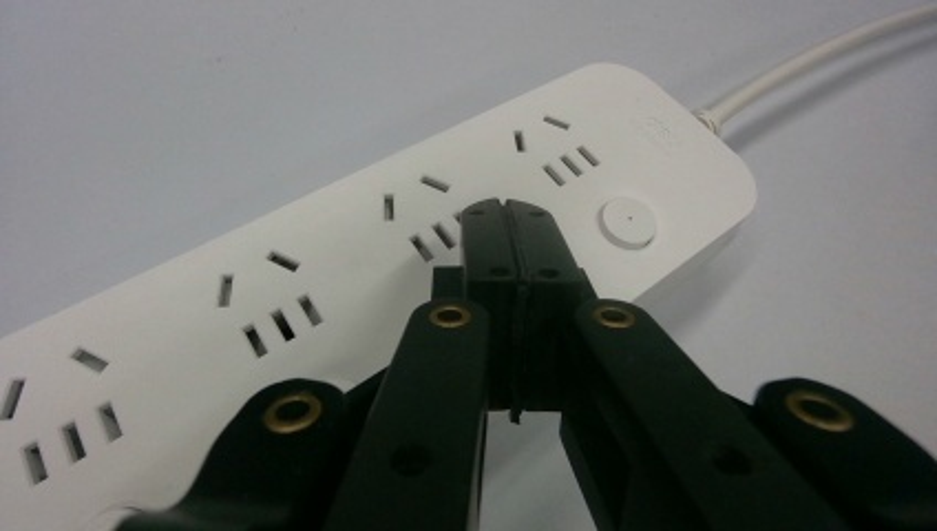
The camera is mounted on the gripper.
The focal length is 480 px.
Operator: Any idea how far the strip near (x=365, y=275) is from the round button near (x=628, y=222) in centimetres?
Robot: 6.8 centimetres
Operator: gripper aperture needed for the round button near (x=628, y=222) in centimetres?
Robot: 1.5 centimetres
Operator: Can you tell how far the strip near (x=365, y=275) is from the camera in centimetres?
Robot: 11.0 centimetres
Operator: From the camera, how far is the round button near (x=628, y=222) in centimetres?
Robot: 12.4 centimetres
